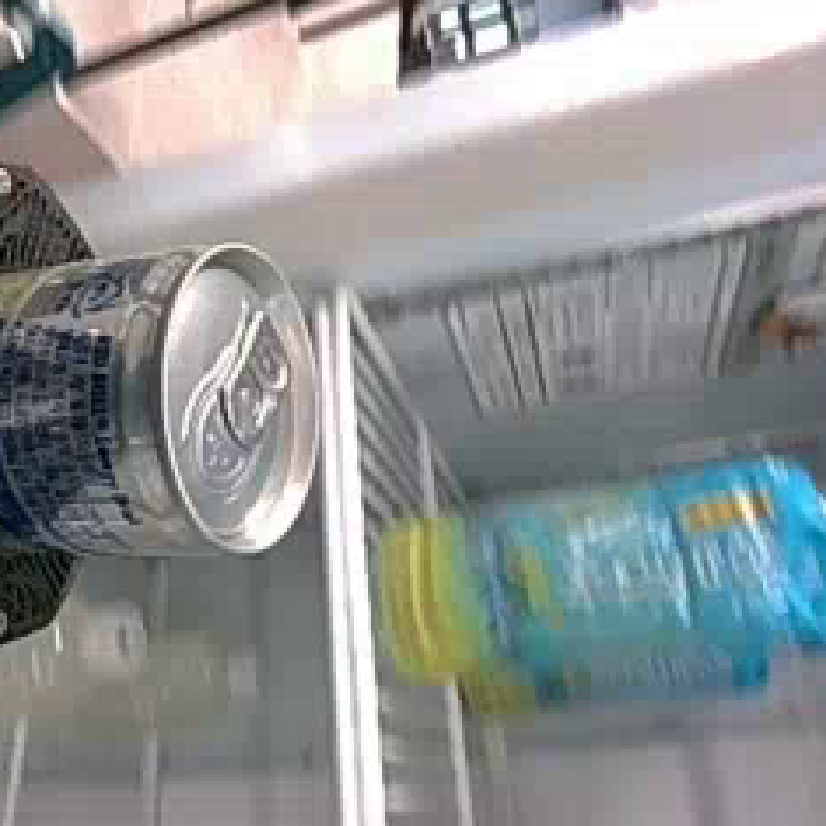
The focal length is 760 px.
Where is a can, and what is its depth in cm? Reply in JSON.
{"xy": [64, 407], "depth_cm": 11.6}
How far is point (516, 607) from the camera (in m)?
0.274
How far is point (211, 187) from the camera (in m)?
0.324
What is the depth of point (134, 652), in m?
0.361
